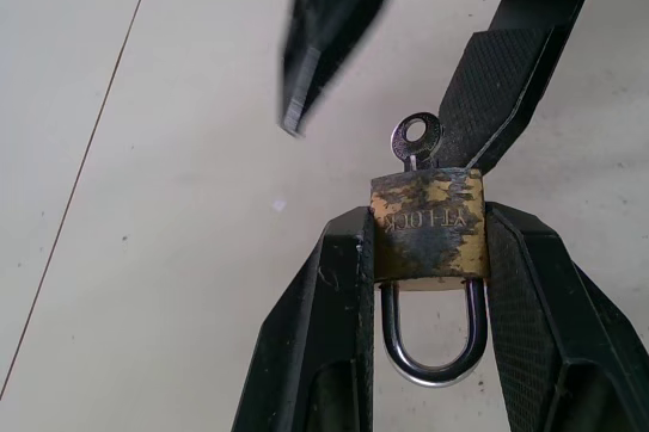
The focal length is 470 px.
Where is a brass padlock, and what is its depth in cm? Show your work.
Pixel: (428, 223)
Endpoints: (421, 113), (439, 386)
Span in the image = sqrt((439 - 421)^2 + (386 - 113)^2) = 274 px
Real span: about 5.6 cm
Depth = focal length * real span / span in the image = 470 * 5.6 / 274 = 9.6 cm
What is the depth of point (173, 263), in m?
0.18
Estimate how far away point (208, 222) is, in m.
0.19
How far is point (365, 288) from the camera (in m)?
0.07
